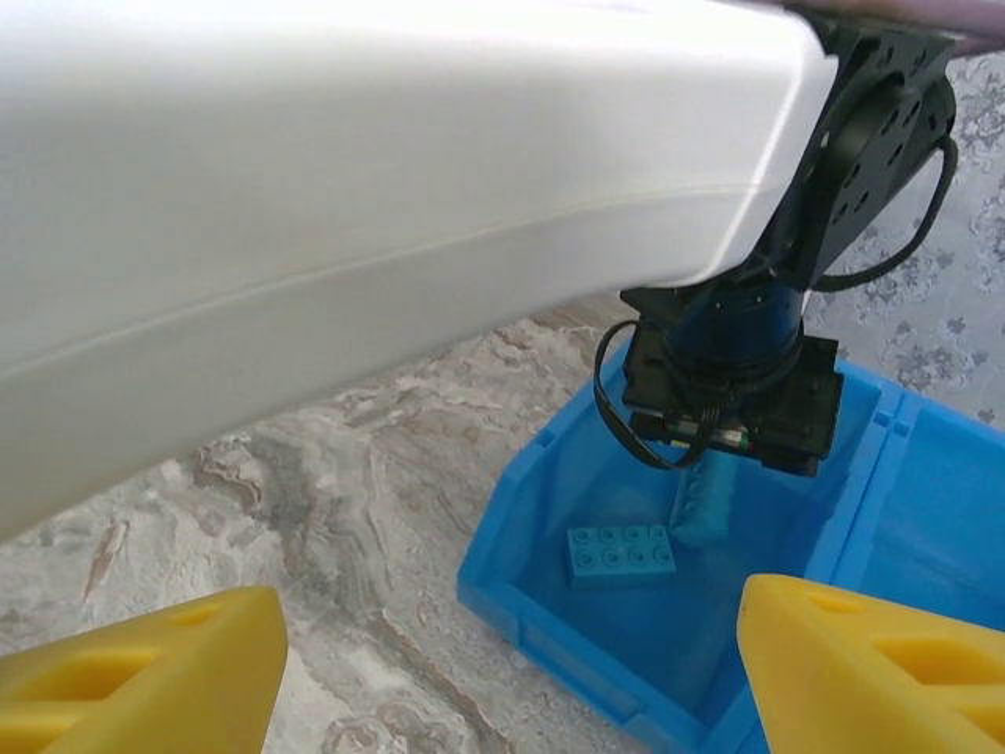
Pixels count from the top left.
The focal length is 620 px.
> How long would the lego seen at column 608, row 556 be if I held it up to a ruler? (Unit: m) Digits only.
0.063
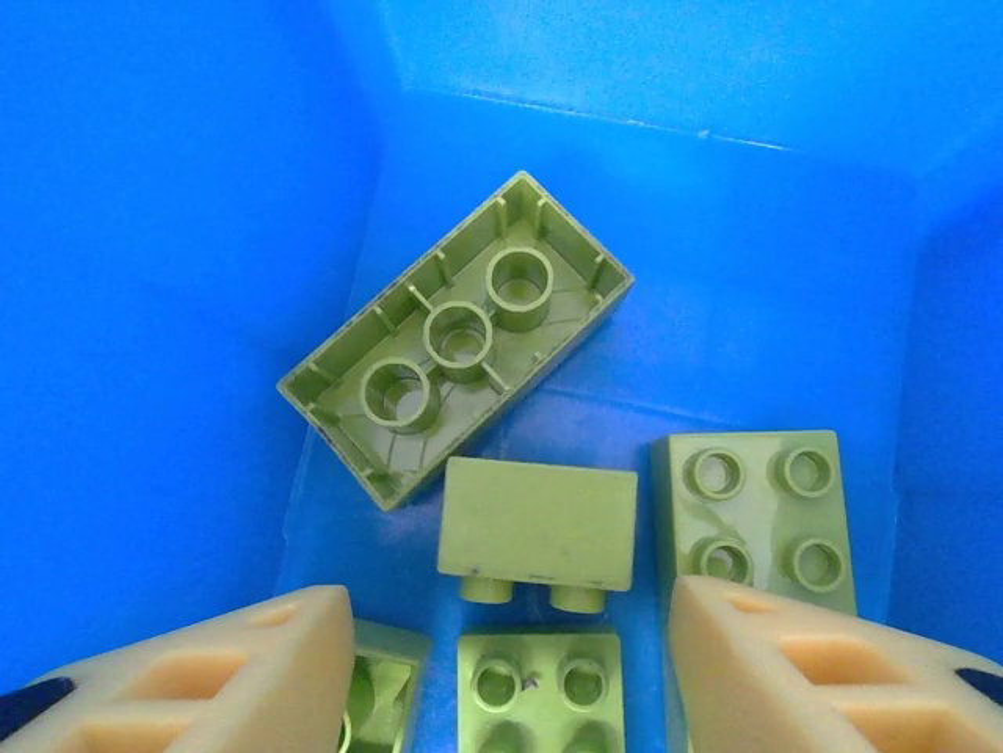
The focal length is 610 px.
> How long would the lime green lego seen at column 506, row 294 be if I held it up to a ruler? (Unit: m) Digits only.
0.063
